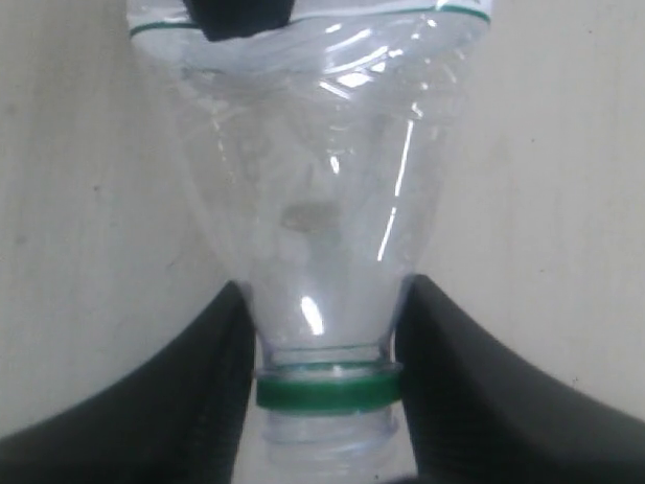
* **the surface at x=106, y=281/the surface at x=401, y=320 farther from lens:** surface at x=106, y=281
* **the surface at x=129, y=105 depth value (m):** 0.148
* **depth excess of the surface at x=214, y=119 over the surface at x=463, y=427 (m):** 0.073
* **deeper object, the surface at x=247, y=319 vs the surface at x=410, y=20:** surface at x=410, y=20
* **spatial distance the surface at x=129, y=105 to the surface at x=247, y=319 (m):** 0.076
* **distance between the surface at x=401, y=320 and the surface at x=106, y=281 (m):** 0.083
* **dist the surface at x=463, y=427 to the surface at x=214, y=119 (m):** 0.108
